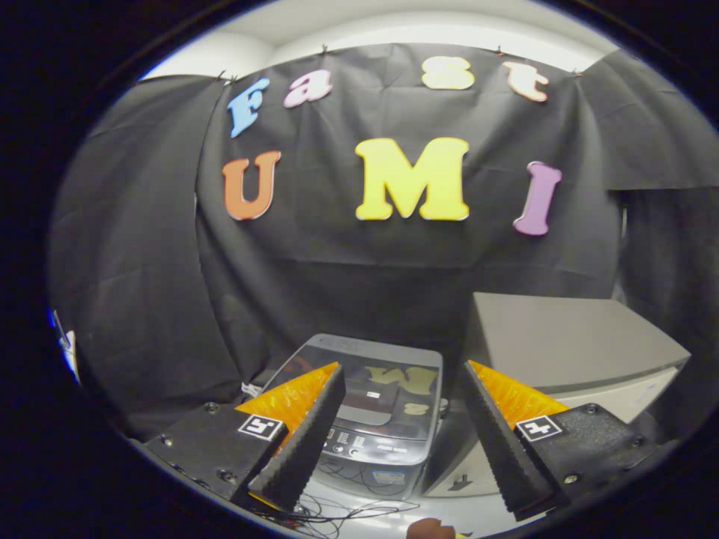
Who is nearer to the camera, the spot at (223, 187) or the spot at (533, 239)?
spot at (533, 239)
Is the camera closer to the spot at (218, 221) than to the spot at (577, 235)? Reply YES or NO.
NO
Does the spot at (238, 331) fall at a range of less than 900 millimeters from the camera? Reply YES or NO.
YES
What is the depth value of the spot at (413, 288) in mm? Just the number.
451
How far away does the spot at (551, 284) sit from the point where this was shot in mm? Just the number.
355
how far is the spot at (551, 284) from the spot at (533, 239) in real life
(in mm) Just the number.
111
